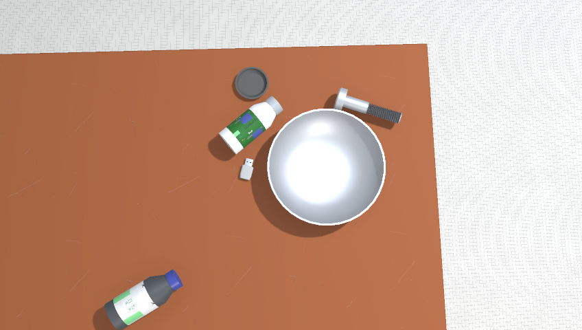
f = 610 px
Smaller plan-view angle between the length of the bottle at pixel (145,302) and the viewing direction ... 58 deg
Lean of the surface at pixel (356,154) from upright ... 61 deg
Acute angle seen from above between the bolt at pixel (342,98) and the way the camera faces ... 73 deg
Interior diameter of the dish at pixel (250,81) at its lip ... 2 inches
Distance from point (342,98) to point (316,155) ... 4 inches
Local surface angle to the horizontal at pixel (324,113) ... 62 deg
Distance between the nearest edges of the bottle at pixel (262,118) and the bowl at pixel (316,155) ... 1 inch
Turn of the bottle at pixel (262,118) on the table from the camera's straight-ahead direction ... 49 deg
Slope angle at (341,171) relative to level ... 0 deg
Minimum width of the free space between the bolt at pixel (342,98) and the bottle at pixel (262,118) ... 3 inches
